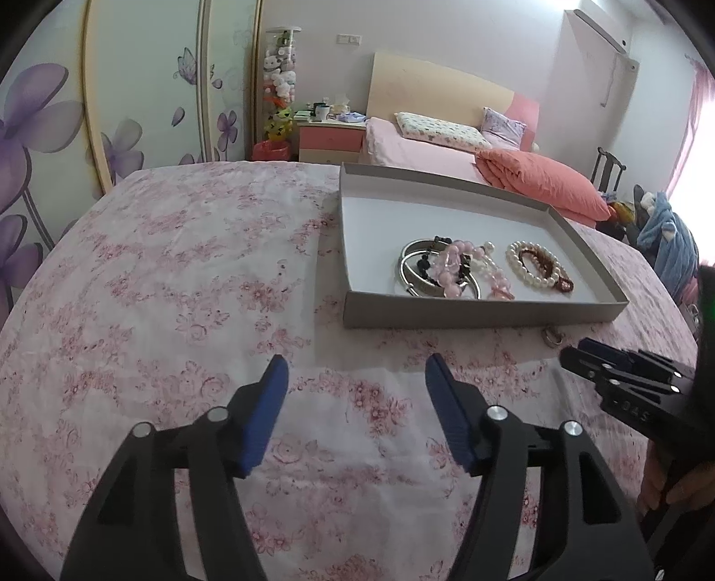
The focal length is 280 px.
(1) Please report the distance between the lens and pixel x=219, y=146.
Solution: I'd estimate 133 cm.
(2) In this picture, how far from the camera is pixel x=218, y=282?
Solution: About 19 cm from the camera.
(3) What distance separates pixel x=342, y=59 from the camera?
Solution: Looks like 151 cm.
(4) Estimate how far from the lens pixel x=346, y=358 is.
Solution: About 17 cm.
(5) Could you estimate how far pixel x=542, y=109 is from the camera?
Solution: Approximately 166 cm.
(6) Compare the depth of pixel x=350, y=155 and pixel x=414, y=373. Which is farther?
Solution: Pixel x=350, y=155 is the farther one.
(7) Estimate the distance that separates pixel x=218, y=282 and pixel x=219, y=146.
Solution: Approximately 158 cm.
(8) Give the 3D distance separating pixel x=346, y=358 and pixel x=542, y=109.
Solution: It comes to 279 cm.
